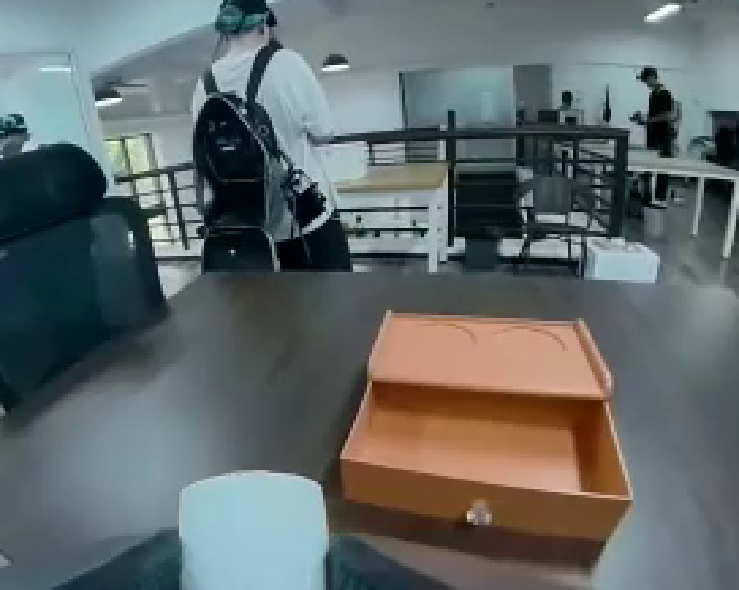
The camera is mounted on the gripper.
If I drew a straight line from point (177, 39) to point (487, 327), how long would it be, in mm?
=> Estimated: 4177 mm.
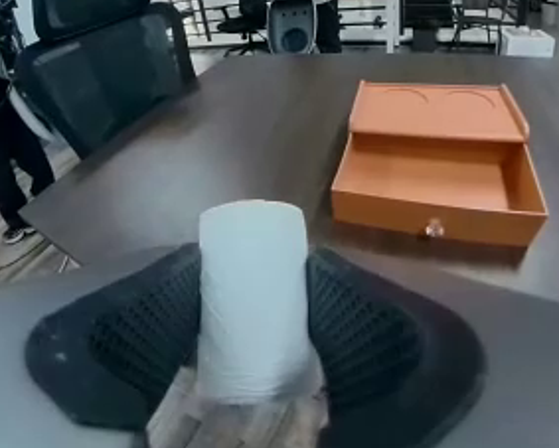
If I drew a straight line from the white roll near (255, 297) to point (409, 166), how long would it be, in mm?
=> Estimated: 378 mm.
